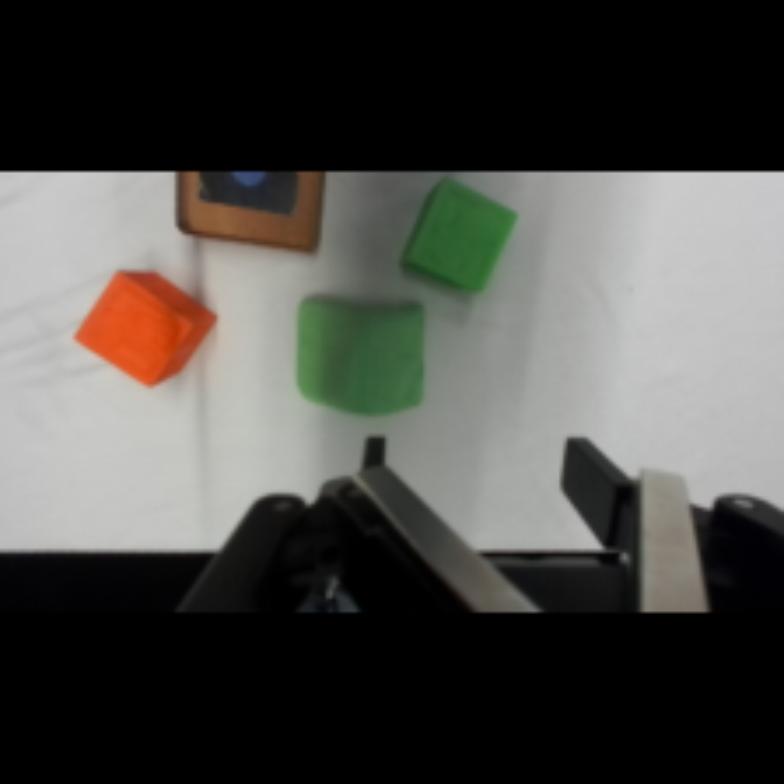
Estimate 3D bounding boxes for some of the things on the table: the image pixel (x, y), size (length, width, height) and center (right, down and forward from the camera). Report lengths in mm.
1. orange cube: [141, 323], [61, 61, 49], [-165, -46, 299] mm
2. green cloth: [355, 358], [95, 82, 43], [-23, -28, 322] mm

